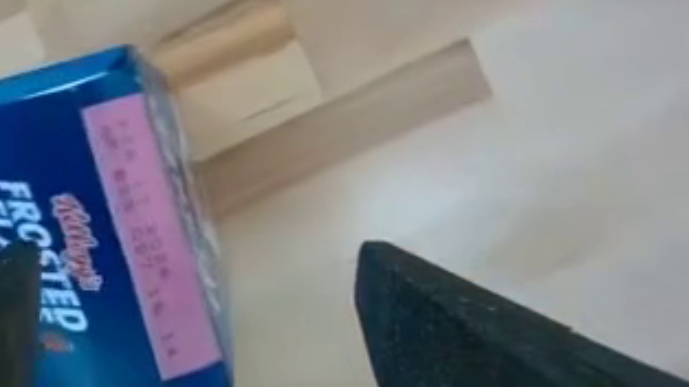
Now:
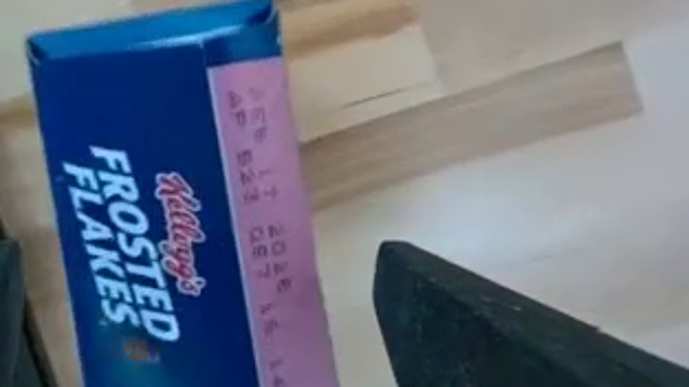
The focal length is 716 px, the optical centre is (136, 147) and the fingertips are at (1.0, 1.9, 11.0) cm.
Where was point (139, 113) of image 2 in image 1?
[34, 149]
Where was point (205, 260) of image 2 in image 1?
[100, 261]
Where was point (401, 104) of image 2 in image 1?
[291, 112]
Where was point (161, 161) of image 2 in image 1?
[56, 186]
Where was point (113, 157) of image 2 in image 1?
[16, 188]
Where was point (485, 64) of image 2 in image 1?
[356, 70]
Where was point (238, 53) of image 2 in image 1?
[107, 94]
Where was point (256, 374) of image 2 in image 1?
[151, 348]
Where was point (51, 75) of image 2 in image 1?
out of view
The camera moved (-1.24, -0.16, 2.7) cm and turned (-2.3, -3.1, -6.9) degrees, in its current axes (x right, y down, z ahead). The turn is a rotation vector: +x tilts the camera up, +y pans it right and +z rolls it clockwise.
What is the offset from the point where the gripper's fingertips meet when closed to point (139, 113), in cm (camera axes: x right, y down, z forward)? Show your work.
Same point in image 1: (34, 149)
Lens distortion: small
With the camera's turn undone = (34, 149) rotated by (2.3, 3.1, 6.9) degrees = (75, 110)
Parallax in x = 75 - 139 = -64 px
Pixels from centre = 75 - 136 = -61 px
Depth = (focal length * move right - pixels from centre * move ahead) / parallax = (716 * (-1.24) - (-61) * 2.7) / (-64) = (-887.84 - (-164.7)) / (-64) = -723.14 / (-64) = 11.3 cm
Right of the camera = (x - centre x) * depth / focal length = (139 - 136) * 11.3 / 716 = 0.0 cm
Down from the camera = (y - centre y) * depth / focal length = (113 - 147) * 11.3 / 716 = -0.5 cm
Offset = (right, down, depth) - fingertips = (0.0, -0.5, 11.3) - (1.0, 1.9, 11.0) = (-1.0, -2.4, 0.3) cm
Is that point where the fingertips would close? no
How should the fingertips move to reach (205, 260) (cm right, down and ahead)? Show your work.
Same point in image 1: (100, 261)
Lens distortion: small
With the camera's turn undone = (100, 261) rotated by (2.3, 3.1, 6.9) degrees = (127, 229)
Parallax in x = 127 - 205 = -78 px
Pixels from centre = 127 - 136 = -9 px
Depth = (focal length * move right - pixels from centre * move ahead) / parallax = (716 * (-1.24) - (-9) * 2.7) / (-78) = (-887.84 - (-24.3)) / (-78) = -863.54 / (-78) = 11.1 cm
Right of the camera = (x - centre x) * depth / focal length = (205 - 136) * 11.1 / 716 = 1.1 cm
Down from the camera = (y - centre y) * depth / focal length = (260 - 147) * 11.1 / 716 = 1.8 cm
Offset = (right, down, depth) - fingertips = (1.1, 1.8, 11.1) - (1.0, 1.9, 11.0) = (0.1, -0.1, 0.1) cm
Is that point where the fingertips would close? yes
